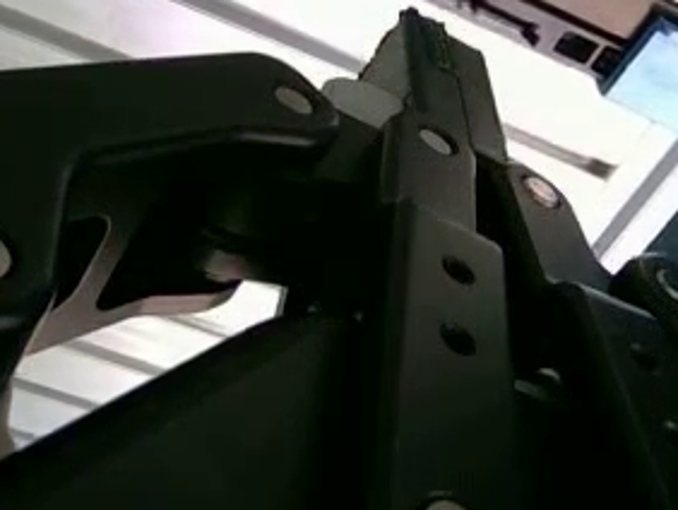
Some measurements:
How far back from the lens is pixel column 39, row 99?

Roughly 9.6 cm.

Estimate depth: pixel column 34, row 393.

Pixel column 34, row 393 sits about 48.9 cm away.

Which one's further back, pixel column 407, row 297 or pixel column 49, row 484?

Pixel column 407, row 297.

Measure pixel column 49, row 484 to pixel column 407, row 297, straight line.

About 3.6 cm.

Which is nearer to the camera, would you say: pixel column 10, row 323 or pixel column 486, row 99?

Pixel column 10, row 323 is closer.

